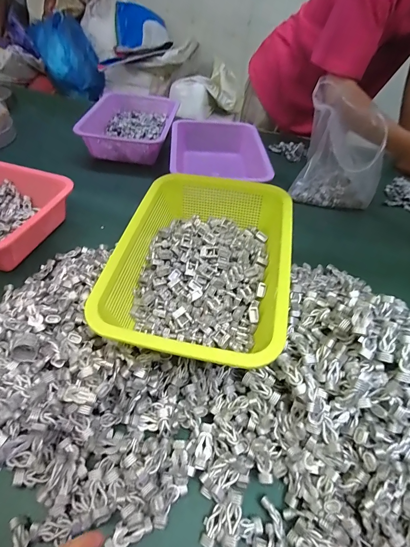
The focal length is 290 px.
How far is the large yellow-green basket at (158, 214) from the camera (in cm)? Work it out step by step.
Edges: (85, 304), (289, 304)
Actual size ≈ 24.8 cm
Apparent size = 289 - 85 = 204 px
Depth = focal length * actual size / apparent size = 290 * 24.8 / 204 = 35.3 cm
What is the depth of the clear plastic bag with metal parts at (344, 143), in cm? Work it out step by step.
Edges: (330, 78), (299, 203)
Actual size ≈ 28.9 cm
Apparent size = sqrt((330 - 299)^2 + (203 - 78)^2) = 129 px
Depth = focal length * actual size / apparent size = 290 * 28.9 / 129 = 65.0 cm
